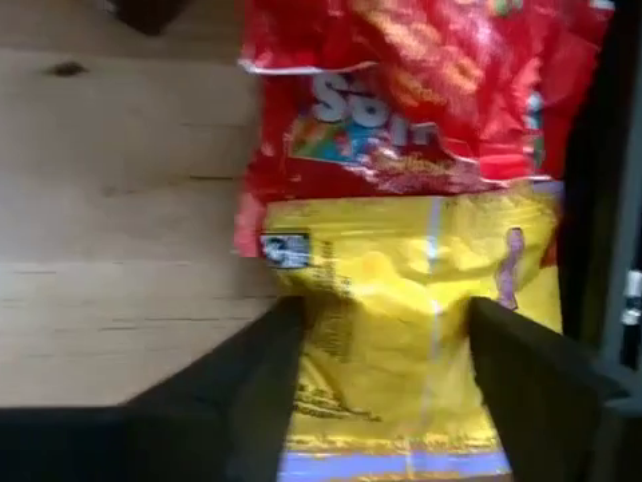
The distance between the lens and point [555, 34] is 9 cm.
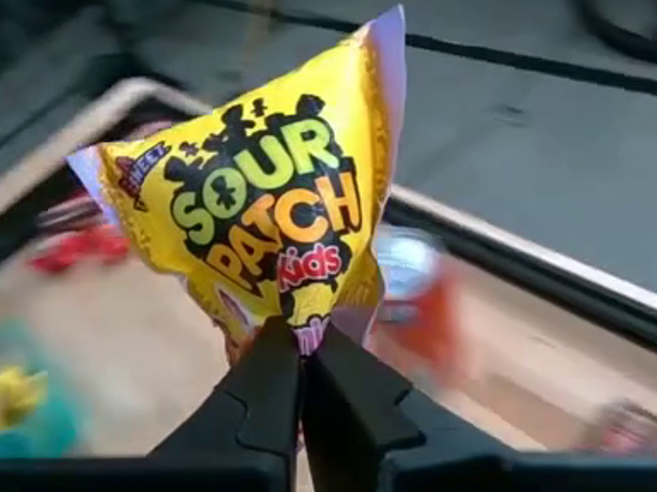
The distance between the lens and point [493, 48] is 211 cm.
